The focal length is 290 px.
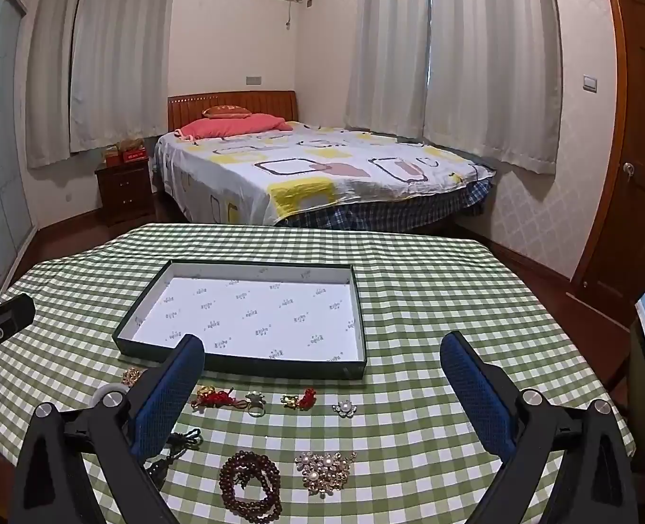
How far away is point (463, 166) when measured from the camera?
1.393 m

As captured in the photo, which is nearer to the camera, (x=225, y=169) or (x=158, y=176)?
(x=225, y=169)

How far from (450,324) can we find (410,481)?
0.832ft

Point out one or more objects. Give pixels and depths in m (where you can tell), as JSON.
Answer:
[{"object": "shallow dark-green box", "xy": [242, 360], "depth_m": 0.302}, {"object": "pearl flower", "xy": [345, 407], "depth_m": 0.283}, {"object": "ring", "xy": [255, 401]}, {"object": "brown bead bracelet", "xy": [250, 486]}, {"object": "pearl brooch", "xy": [326, 465], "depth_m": 0.226}, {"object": "red-and-gold charm", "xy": [214, 398], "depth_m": 0.277}]

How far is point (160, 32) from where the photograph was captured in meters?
1.560

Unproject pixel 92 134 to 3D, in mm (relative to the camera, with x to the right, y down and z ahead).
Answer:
(-1842, -1008, 1624)

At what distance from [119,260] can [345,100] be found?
2.334 m

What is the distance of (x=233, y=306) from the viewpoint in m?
0.429

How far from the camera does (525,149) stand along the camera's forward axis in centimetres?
123.8

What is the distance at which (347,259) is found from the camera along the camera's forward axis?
59.4 centimetres

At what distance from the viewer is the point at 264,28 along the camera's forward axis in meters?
2.225

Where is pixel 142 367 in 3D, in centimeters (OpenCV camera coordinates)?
(-23.3, 13.9, 30.8)

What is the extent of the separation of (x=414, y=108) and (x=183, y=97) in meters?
1.936

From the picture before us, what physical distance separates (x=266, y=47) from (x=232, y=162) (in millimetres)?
2286

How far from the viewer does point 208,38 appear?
197.1cm

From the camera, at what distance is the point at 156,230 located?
0.707 m

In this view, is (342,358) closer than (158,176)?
Yes

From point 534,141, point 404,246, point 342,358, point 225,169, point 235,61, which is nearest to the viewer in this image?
point 342,358
